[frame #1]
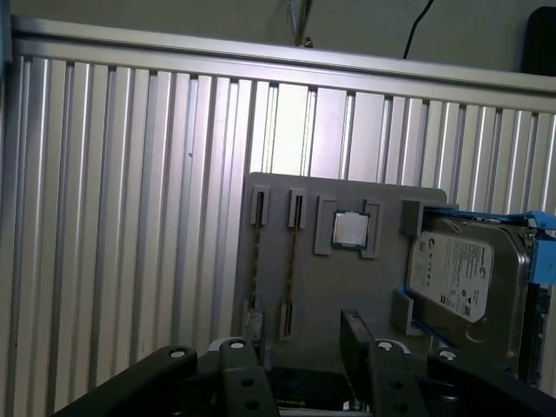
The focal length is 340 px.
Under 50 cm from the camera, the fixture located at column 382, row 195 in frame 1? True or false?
true
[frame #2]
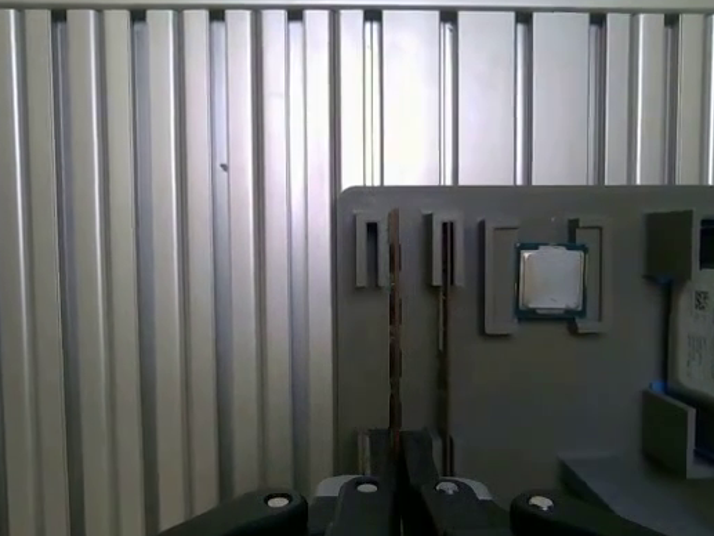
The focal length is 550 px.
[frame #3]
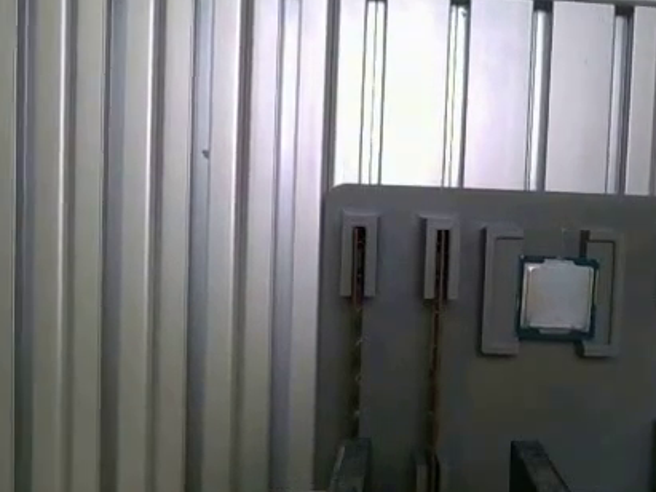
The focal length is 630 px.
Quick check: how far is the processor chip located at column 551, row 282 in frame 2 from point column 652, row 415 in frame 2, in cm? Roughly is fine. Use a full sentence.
The distance of the processor chip located at column 551, row 282 in frame 2 from point column 652, row 415 in frame 2 is about 9 cm.
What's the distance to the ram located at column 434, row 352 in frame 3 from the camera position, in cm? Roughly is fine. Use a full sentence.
By my estimate, the ram located at column 434, row 352 in frame 3 is 29 cm from the camera.
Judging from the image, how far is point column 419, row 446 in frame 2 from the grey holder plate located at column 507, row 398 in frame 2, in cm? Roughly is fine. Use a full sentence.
The Euclidean distance from point column 419, row 446 in frame 2 to the grey holder plate located at column 507, row 398 in frame 2 measures 15 cm.
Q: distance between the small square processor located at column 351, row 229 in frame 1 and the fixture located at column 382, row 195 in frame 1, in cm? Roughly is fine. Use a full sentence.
A straight line from the small square processor located at column 351, row 229 in frame 1 to the fixture located at column 382, row 195 in frame 1 would be 5 cm long.
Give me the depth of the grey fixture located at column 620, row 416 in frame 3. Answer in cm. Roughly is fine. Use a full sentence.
From where the picture was taken, the grey fixture located at column 620, row 416 in frame 3 is about 28 cm away.
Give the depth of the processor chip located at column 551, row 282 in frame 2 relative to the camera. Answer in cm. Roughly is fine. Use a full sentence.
By my estimate, the processor chip located at column 551, row 282 in frame 2 is 27 cm from the camera.
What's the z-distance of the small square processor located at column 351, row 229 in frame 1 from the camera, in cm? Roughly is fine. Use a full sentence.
Relative to the camera, the small square processor located at column 351, row 229 in frame 1 sits at a depth of 33 cm.
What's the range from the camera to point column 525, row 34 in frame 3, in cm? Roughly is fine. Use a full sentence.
Point column 525, row 34 in frame 3 has a depth from the camera of 29 cm.
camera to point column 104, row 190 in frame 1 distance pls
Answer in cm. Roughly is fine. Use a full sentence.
Point column 104, row 190 in frame 1 lies at roughly 34 cm from the camera.
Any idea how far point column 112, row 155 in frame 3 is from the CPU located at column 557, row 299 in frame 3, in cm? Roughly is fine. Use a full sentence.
From point column 112, row 155 in frame 3 to the CPU located at column 557, row 299 in frame 3 it is 21 cm.
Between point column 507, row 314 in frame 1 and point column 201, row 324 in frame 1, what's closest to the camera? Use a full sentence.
Weighing point column 507, row 314 in frame 1 against point column 201, row 324 in frame 1 for camera distance, the nearer is point column 507, row 314 in frame 1.
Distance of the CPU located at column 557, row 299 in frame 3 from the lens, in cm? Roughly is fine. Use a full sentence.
By my estimate, the CPU located at column 557, row 299 in frame 3 is 27 cm from the camera.
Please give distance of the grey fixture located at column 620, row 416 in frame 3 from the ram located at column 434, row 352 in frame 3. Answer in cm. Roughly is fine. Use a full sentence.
The direct distance between the grey fixture located at column 620, row 416 in frame 3 and the ram located at column 434, row 352 in frame 3 works out to 9 cm.
